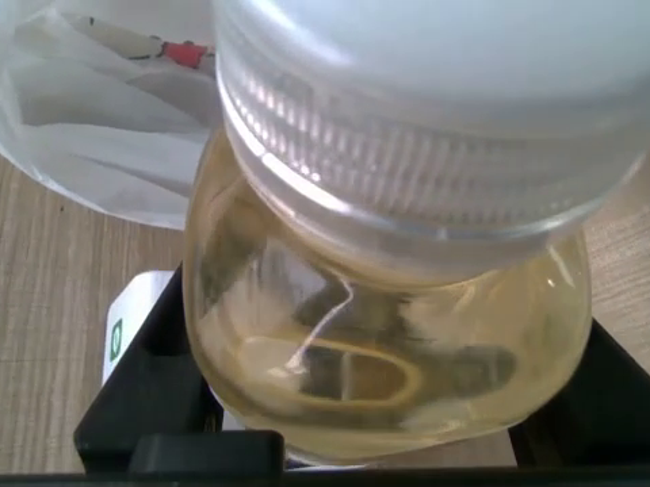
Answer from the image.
extra camera distance the surface at (109, 269) compared to the surface at (62, 356) - 3.1 cm.
sensor-to-surface at (67, 230) distance - 22.7 cm.
range to the surface at (0, 168) - 22.2 cm.
the surface at (19, 378) distance to camera - 18.7 cm.
less depth (the surface at (92, 367) vs the surface at (622, 259)) - The surface at (92, 367).
the surface at (67, 230)–the surface at (109, 269) distance - 3.0 cm.
line length the surface at (92, 367) to the surface at (622, 259) - 35.4 cm.
